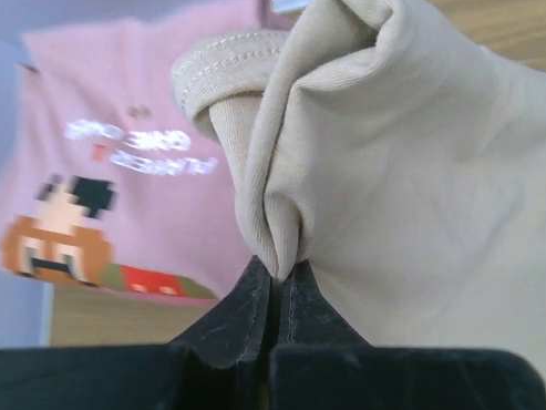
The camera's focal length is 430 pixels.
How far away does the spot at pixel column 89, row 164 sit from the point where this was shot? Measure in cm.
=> ~32.2 cm
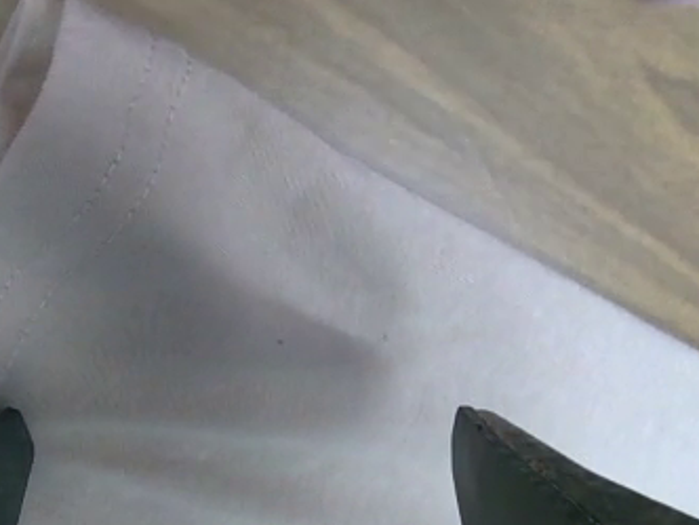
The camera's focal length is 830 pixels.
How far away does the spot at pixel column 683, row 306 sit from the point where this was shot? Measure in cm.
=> ~20.4 cm
